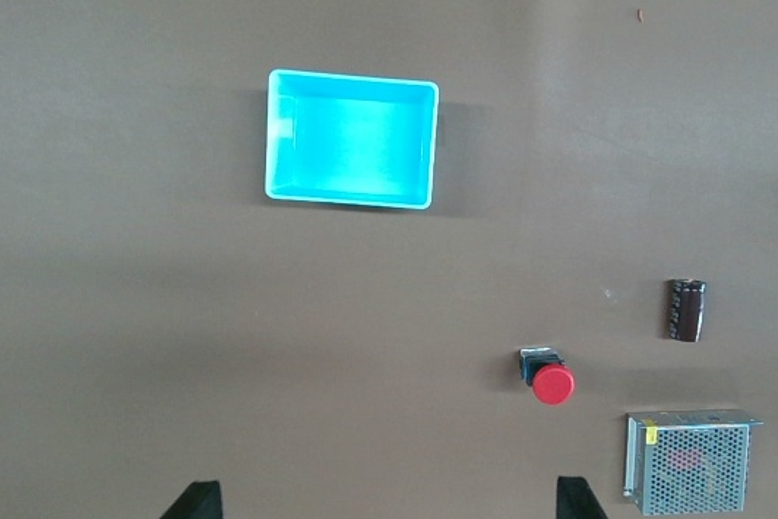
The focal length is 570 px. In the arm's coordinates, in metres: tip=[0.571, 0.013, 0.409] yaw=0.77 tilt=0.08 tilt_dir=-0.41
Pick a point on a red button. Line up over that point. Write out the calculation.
Red button: at (552, 385)
Where the gripper would land: (406, 274)
Gap right in the image ~ 0.132 m
Gap up in the image ~ -0.094 m
Image right, in the arm's axes = (cos(yaw), sin(yaw)) = (cos(0.77), sin(0.77)) = (0.718, 0.696)
Image up, in the arm's axes = (-sin(yaw), cos(yaw)) = (-0.696, 0.718)
Move = gap right * image right + gap up * image up = 0.132 * (0.718, 0.696) + (-0.094) * (-0.696, 0.718) = (0.160, 0.024) m
New position = tip + move = (0.571, 0.013) + (0.160, 0.024) = (0.731, 0.037) m
Length of the move = sqrt(0.160**2 + 0.024**2) = 0.162 m
Lined up before the move (within 0.02 m)? 0.162 >= 0.02, so no
